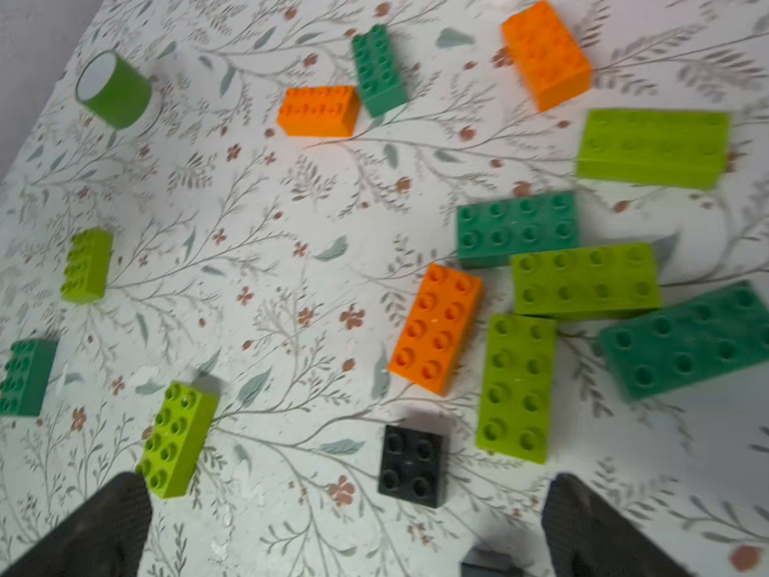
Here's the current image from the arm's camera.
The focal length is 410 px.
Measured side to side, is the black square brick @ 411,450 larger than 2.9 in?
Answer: no
